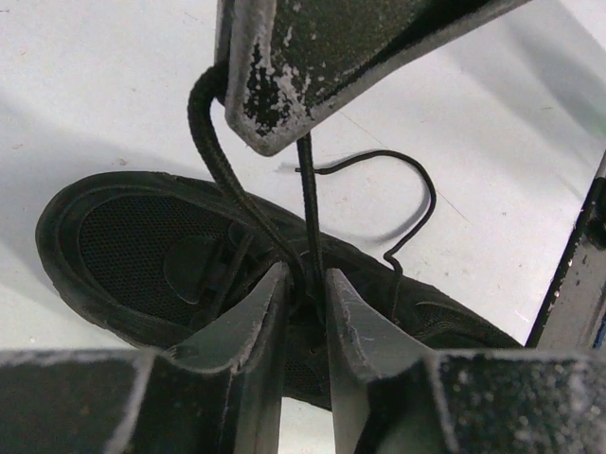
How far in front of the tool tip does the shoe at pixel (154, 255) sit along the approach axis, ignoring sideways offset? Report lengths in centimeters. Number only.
2.2
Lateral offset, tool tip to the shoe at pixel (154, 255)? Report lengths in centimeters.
left 6.5
